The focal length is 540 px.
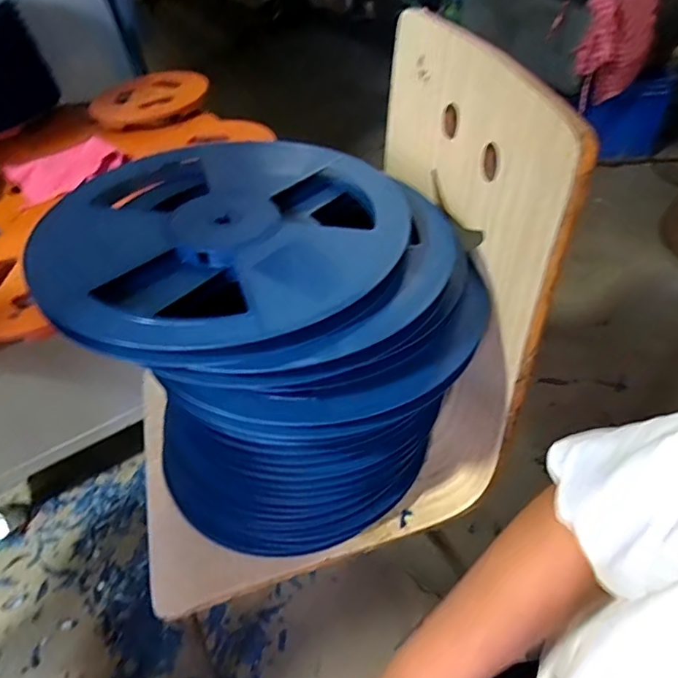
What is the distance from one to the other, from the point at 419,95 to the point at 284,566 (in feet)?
1.745

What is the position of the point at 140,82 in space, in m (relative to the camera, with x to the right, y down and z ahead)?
(-0.467, -0.604, 1.288)

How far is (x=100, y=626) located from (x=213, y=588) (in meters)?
0.515

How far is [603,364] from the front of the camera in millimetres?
1171

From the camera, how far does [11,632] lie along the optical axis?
0.948 meters

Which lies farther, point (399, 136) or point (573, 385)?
point (573, 385)

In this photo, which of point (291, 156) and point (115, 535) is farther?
point (115, 535)

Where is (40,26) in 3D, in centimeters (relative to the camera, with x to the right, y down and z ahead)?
(-65.5, -68.6, 120.3)

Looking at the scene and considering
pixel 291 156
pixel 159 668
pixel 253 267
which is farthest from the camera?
pixel 159 668

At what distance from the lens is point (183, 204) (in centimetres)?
50.5

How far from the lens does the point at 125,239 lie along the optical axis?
0.463 m

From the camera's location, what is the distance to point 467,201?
53.4 cm

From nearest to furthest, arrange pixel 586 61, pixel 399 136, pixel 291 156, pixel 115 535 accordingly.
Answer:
pixel 291 156
pixel 399 136
pixel 115 535
pixel 586 61

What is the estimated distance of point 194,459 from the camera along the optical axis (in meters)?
0.580

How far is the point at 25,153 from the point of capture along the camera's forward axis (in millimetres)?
1124

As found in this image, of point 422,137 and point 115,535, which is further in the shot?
point 115,535

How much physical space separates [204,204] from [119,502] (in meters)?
0.819

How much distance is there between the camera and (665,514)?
8.92 inches

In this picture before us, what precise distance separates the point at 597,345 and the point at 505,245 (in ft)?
2.734

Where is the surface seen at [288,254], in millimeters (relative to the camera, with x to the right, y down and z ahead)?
(-41, -69, 441)

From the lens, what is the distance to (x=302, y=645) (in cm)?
89.6

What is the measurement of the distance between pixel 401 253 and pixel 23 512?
103.9 centimetres

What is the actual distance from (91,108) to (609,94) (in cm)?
132.9
